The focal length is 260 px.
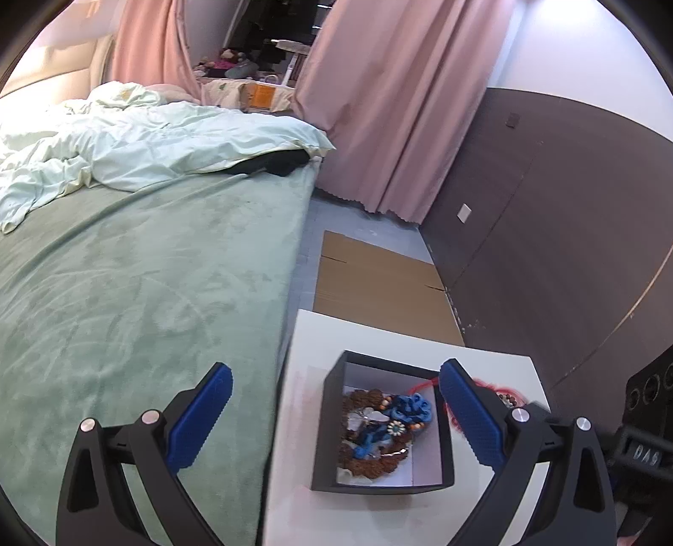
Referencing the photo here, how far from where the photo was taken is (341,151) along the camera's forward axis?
145.4 centimetres

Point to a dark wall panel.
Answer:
(568, 234)

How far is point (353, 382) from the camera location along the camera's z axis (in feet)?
0.782

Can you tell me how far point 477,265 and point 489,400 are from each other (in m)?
1.215

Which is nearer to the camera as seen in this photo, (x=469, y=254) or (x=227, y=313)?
(x=227, y=313)

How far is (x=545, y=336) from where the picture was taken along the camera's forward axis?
645 mm

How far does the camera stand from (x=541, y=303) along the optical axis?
699 mm

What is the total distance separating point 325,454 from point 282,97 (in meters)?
1.731

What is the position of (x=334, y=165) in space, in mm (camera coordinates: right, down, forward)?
(-14, -661, 1509)

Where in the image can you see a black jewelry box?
(323,424)

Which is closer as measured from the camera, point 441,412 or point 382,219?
point 441,412

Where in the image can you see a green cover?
[146, 293]

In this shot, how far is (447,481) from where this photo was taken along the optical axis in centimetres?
14.6

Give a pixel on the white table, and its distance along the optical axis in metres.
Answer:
(302, 344), 0.280 metres

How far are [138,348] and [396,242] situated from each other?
4.955 feet

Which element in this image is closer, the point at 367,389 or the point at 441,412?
the point at 441,412

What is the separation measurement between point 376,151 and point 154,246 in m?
1.441

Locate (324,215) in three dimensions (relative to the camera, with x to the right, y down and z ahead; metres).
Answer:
(-0.072, -0.346, 1.544)

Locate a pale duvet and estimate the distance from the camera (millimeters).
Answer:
(137, 142), 417 millimeters

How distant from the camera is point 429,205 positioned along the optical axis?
1666 millimetres

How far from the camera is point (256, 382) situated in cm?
23.2

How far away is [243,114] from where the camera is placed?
83.1 centimetres
